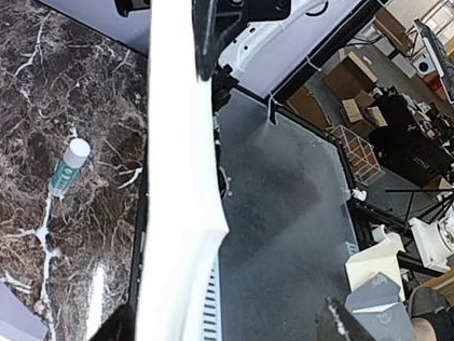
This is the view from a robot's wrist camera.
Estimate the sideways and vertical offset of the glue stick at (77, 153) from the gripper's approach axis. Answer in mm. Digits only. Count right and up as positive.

-150, -86

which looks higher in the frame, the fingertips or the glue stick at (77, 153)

the glue stick at (77, 153)

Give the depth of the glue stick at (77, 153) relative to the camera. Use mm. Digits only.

358

